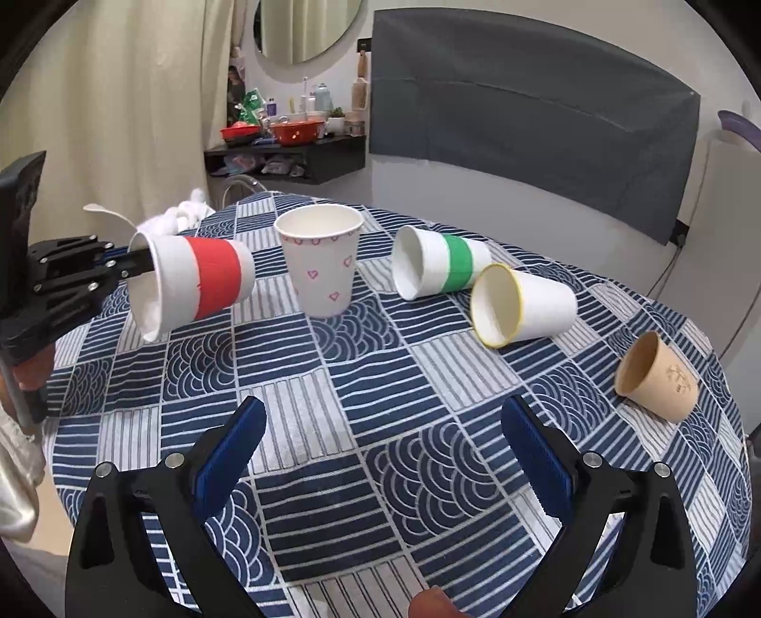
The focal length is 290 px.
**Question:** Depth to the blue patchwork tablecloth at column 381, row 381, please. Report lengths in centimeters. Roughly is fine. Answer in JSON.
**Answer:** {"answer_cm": 22}

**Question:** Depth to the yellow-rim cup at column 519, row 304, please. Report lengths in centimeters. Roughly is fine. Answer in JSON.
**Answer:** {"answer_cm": 21}

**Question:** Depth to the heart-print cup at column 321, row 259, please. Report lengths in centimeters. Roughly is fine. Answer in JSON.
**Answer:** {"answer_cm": 22}

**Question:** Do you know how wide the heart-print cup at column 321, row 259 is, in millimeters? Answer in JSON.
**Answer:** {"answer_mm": 61}

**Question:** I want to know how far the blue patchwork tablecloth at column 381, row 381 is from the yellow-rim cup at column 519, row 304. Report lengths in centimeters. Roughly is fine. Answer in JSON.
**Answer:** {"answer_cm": 12}

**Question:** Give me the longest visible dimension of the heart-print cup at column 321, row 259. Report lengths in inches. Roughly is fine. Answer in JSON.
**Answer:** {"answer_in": 4}

